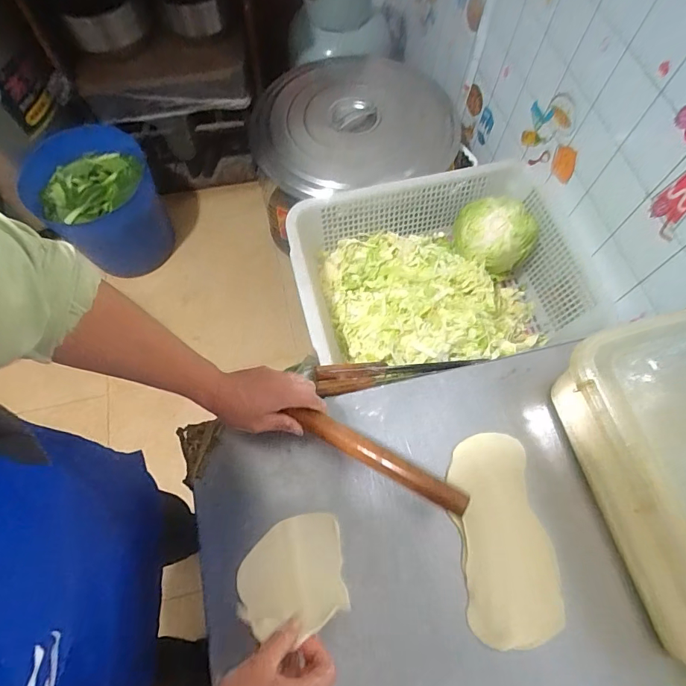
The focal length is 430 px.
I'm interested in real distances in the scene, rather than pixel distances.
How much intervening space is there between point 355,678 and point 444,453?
0.264m

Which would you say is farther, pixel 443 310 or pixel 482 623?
pixel 443 310

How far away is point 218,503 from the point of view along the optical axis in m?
0.539

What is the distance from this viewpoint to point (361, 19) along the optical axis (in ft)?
3.593

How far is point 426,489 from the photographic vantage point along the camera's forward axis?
45.7cm

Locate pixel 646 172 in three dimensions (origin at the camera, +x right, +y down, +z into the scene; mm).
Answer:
(459, -257, 648)

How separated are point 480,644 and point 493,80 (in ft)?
3.560

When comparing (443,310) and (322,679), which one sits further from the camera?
(443,310)

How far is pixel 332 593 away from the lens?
47.7 centimetres

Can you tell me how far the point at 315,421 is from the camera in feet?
1.648

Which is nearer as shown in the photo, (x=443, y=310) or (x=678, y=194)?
(x=678, y=194)

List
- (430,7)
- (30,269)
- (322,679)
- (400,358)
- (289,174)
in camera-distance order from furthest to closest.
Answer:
(430,7)
(289,174)
(400,358)
(322,679)
(30,269)

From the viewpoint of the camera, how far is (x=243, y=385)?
0.500m

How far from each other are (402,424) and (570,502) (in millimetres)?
228

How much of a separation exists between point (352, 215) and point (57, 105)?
1023mm

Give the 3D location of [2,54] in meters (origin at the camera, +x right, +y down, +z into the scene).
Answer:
(-0.856, -0.726, 1.079)

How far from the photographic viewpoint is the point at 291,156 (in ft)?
3.388

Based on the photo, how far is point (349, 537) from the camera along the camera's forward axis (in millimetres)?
516

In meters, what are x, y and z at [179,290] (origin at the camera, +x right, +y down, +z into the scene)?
(-0.632, -0.203, 1.657)

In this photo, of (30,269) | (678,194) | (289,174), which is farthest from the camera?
(289,174)

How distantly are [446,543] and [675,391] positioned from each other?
0.302 meters

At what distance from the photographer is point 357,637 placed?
0.477m

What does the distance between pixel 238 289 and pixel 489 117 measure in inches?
41.92
